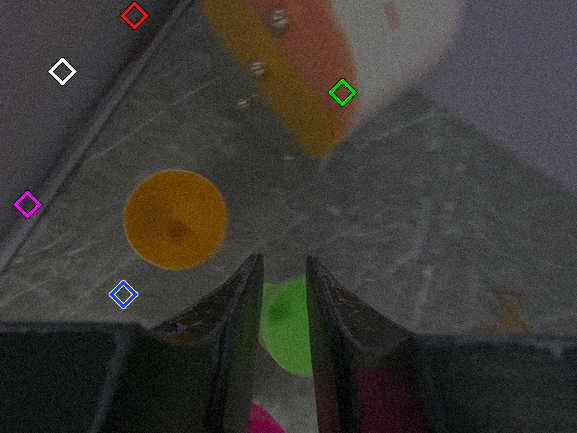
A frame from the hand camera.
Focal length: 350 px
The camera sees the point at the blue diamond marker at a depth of 41.6 centimeters.
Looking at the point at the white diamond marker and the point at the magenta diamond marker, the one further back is the point at the magenta diamond marker.
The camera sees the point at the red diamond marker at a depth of 45.0 centimeters.
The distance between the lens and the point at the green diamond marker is 31.8 centimeters.
